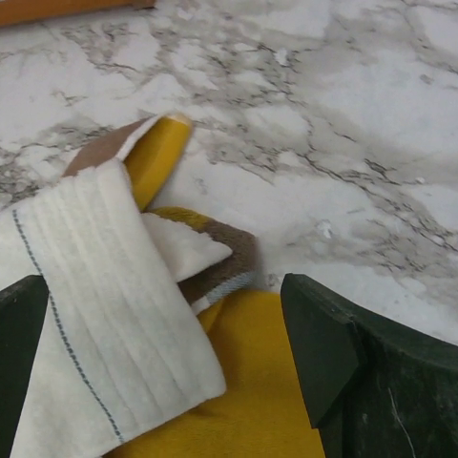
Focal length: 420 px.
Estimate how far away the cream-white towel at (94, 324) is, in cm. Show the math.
Actual size ≈ 14.7 cm
Opposite edges: (37, 196), (142, 433)
Apparent size = √((142 − 37)² + (433 − 196)²) = 259 px
Distance = focal length × actual size / apparent size = 420 × 14.7 / 259 = 23.8 cm
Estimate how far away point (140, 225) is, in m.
0.221
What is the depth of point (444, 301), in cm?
22.4
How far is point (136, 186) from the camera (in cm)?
28.3
